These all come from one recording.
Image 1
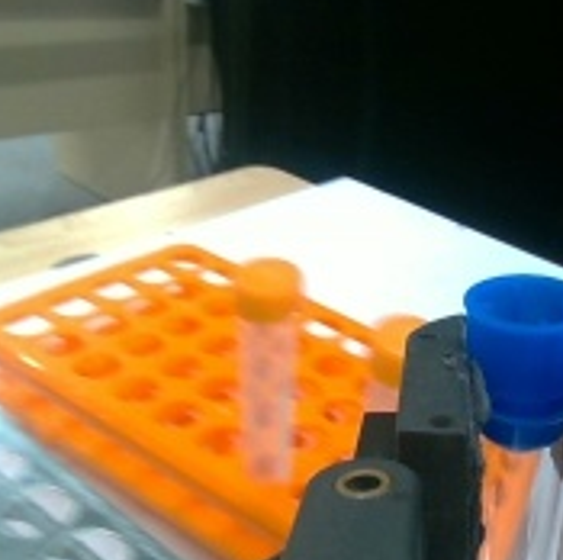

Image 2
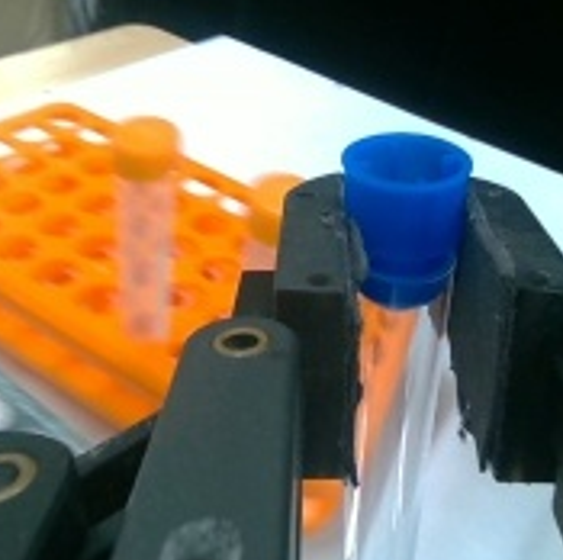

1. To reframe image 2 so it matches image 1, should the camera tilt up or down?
up
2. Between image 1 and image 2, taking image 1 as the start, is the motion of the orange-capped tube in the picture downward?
no
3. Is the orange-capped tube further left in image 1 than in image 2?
no
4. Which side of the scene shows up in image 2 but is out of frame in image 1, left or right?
right
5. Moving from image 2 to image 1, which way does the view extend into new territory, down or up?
up
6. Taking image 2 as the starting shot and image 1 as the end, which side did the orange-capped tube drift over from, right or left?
left
